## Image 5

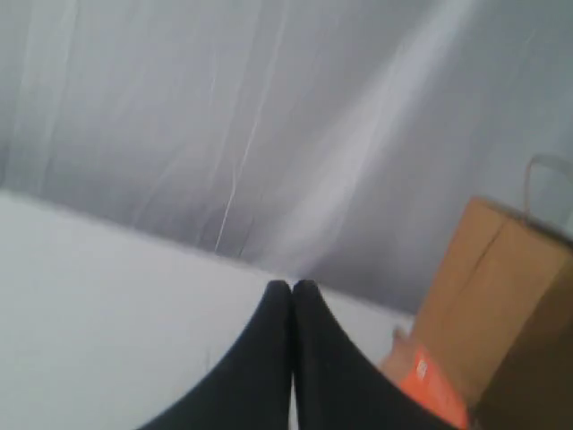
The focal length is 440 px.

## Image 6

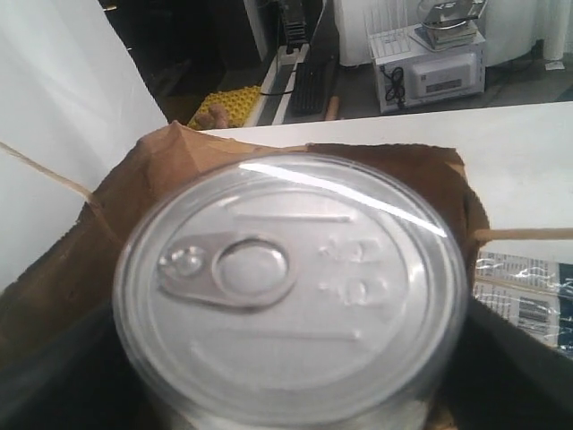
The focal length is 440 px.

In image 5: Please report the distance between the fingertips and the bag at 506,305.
approximately 30.0cm

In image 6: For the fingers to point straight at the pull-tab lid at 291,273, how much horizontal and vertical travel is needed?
left by 0.0cm, then up by 2.6cm

